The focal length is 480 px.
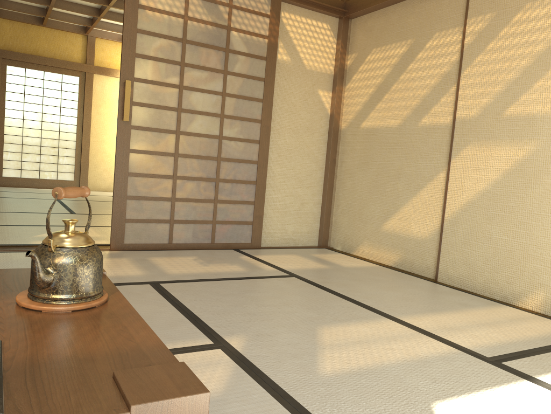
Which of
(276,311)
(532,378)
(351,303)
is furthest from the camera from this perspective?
(351,303)

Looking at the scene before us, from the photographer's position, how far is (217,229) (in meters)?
4.11

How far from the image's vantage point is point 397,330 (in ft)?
7.59

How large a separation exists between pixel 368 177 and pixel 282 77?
1205 mm

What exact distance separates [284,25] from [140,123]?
5.37 feet

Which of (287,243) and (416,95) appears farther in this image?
(287,243)

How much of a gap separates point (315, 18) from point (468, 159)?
2064 millimetres

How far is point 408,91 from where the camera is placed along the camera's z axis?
3948mm

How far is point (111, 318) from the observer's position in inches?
44.6

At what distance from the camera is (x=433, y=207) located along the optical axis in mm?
3681

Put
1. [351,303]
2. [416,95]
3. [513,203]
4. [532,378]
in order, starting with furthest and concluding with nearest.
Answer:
1. [416,95]
2. [513,203]
3. [351,303]
4. [532,378]

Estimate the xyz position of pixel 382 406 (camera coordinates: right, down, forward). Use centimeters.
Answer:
(34, 64, 153)

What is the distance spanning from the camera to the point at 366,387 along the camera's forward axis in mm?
1652

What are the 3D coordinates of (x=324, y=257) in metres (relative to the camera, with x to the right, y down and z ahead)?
(0.43, 0.44, 4.14)

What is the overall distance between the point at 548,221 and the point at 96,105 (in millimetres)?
8297

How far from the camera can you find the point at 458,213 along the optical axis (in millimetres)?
3449

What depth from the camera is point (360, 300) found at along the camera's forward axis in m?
2.81

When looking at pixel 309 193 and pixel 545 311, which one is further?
pixel 309 193

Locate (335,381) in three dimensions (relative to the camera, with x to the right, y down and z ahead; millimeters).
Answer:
(211, 614, 1678)

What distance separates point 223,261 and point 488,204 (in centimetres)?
193

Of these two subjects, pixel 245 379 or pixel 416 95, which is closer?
pixel 245 379

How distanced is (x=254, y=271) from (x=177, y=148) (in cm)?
123

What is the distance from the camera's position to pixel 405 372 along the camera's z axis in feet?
5.94
